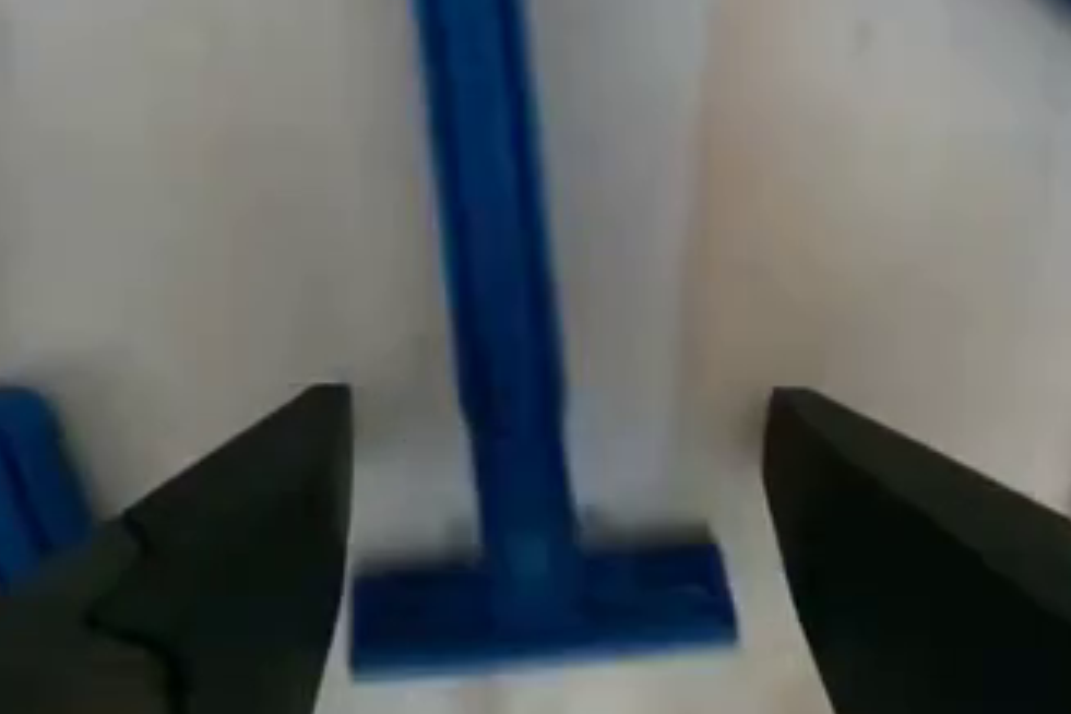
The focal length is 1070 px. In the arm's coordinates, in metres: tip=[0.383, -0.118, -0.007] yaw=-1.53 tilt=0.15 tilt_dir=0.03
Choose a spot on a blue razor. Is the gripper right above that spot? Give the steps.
Blue razor: pixel (492, 276)
Spot straight below the gripper: (561, 429)
Offset right in the picture ≈ -0.007 m
Offset up in the picture ≈ 0.016 m
Picture right, in the arm's axes = (cos(yaw), sin(yaw)) = (cos(-1.53), sin(-1.53)) = (0.041, -0.999)
Picture up, in the arm's axes = (-sin(yaw), cos(yaw)) = (0.999, 0.041)
Move = offset right × picture right + offset up × picture up = -0.007 × (0.041, -0.999) + 0.016 × (0.999, 0.041) = (0.016, 0.008) m
New position = tip + move = (0.383, -0.118) + (0.016, 0.008) = (0.399, -0.110) m
Distance to move = √(0.016² + 0.008²) = 0.018 m
Lined up (within 0.02 m)? 0.018 < 0.02, so yes
